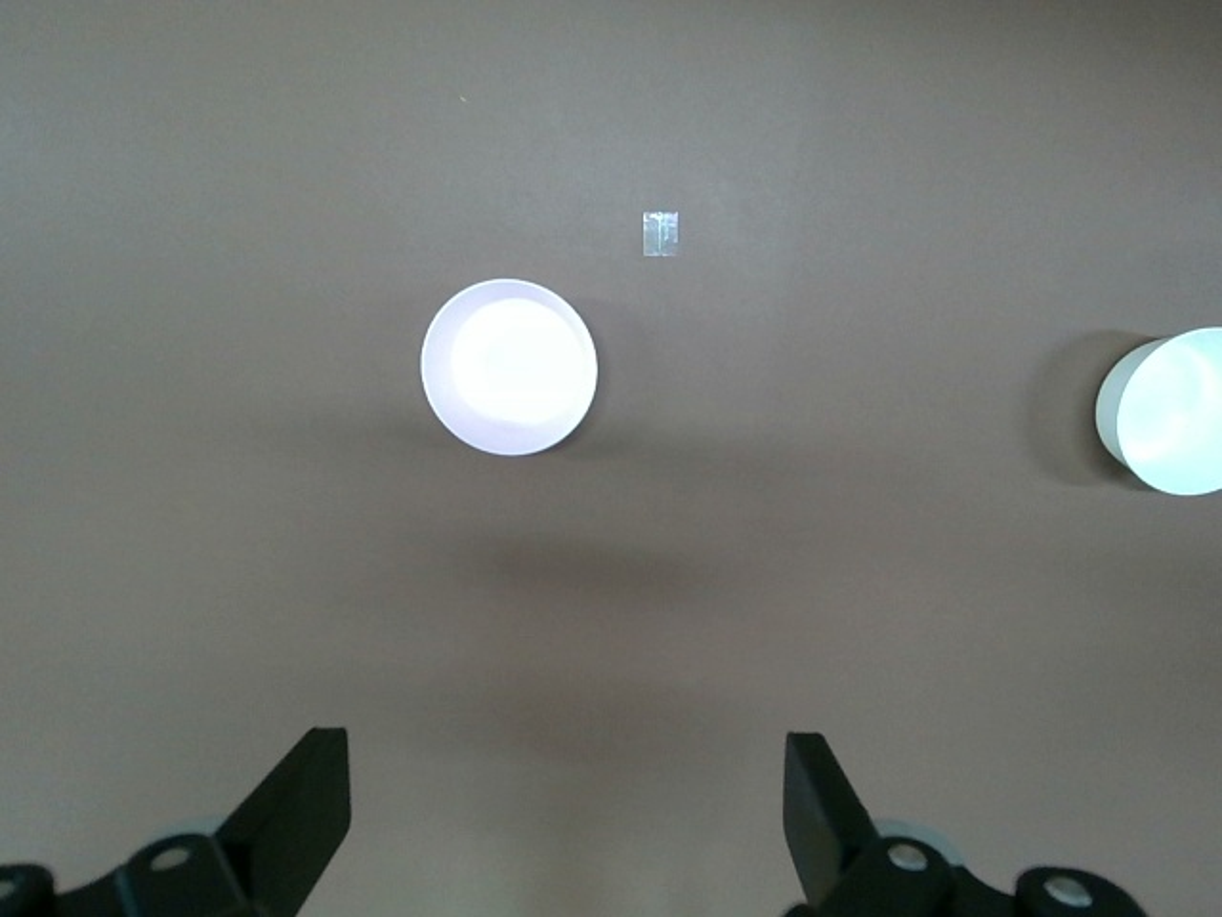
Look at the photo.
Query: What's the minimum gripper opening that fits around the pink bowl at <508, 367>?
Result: 12.3 centimetres
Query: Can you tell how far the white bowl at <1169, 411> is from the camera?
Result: 52.7 centimetres
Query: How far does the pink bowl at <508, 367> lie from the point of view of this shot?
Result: 53.6 centimetres
